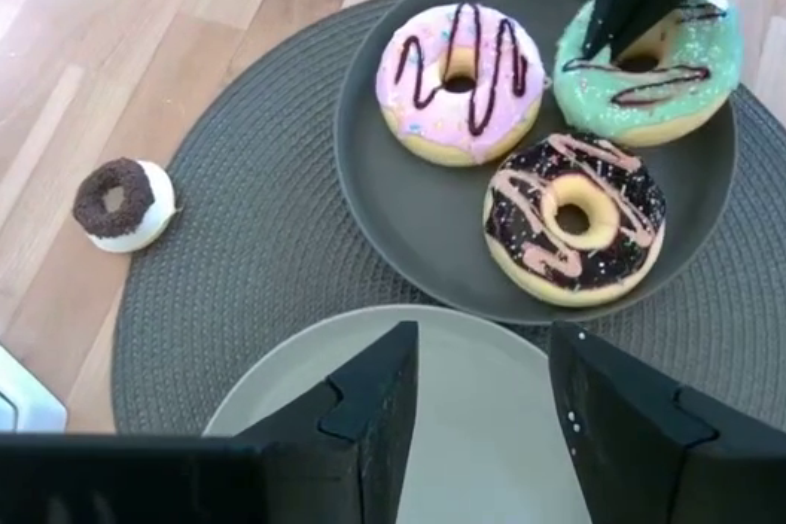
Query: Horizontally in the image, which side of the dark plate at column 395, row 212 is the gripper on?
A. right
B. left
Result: A
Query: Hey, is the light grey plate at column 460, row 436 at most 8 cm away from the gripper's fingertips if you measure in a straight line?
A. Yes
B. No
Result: B
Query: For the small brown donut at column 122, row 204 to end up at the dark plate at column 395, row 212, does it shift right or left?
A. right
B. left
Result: A
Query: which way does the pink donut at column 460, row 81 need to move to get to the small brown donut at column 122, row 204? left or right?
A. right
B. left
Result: B
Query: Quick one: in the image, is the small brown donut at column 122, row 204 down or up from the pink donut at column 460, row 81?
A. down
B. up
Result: A
